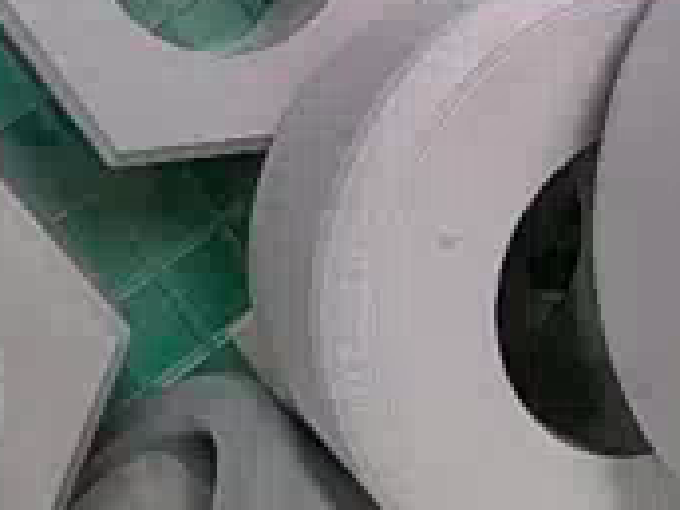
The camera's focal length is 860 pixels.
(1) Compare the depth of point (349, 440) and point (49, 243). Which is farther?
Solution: point (49, 243)
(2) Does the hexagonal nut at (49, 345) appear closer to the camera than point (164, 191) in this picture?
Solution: Yes
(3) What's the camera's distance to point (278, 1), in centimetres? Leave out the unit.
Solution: 23.9
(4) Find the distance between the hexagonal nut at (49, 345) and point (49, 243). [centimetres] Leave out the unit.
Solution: 2.4
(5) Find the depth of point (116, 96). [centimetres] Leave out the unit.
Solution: 19.1
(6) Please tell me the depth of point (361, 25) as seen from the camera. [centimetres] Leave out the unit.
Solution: 20.4
